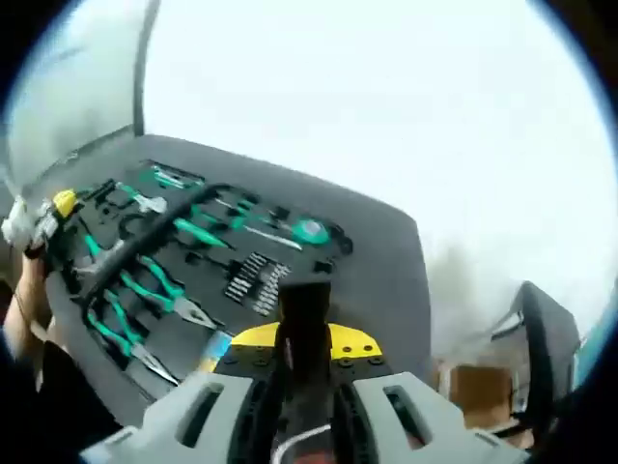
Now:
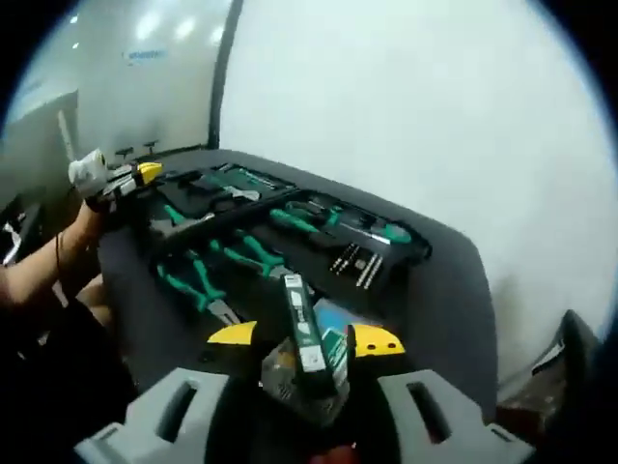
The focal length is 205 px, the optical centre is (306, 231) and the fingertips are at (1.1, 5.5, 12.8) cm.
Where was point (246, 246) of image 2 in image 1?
[153, 277]
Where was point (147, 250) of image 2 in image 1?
[77, 297]
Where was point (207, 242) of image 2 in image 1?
[119, 277]
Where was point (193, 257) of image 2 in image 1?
[111, 299]
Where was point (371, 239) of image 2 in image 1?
[278, 244]
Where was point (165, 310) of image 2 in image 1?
[102, 358]
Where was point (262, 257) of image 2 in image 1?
[166, 289]
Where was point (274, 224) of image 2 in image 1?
[180, 239]
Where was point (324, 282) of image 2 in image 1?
[221, 311]
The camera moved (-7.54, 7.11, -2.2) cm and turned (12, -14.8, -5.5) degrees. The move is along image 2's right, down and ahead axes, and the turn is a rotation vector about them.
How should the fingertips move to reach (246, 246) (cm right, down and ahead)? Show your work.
Same point in image 1: (153, 277)
Lens distortion: too large to triangulate
Depth ≈ 26.2 cm
Right of the camera ≈ -7.9 cm
Down from the camera ≈ 2.0 cm
From the fingertips = (right, down, depth) − fingertips = (-7.9, 2.0, 26.2) − (1.1, 5.5, 12.8) = (-9.0, -3.5, 13.4) cm
Between the fingers? no
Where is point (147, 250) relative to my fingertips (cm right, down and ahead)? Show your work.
Same point in image 1: (77, 297)
Lens distortion: too large to triangulate
Depth ≈ 21.0 cm
Right of the camera ≈ -21.2 cm
Down from the camera ≈ 2.6 cm
From the fingertips = (right, down, depth) − fingertips = (-21.2, 2.6, 21.0) − (1.1, 5.5, 12.8) = (-22.3, -2.9, 8.2) cm
Between the fingers? no
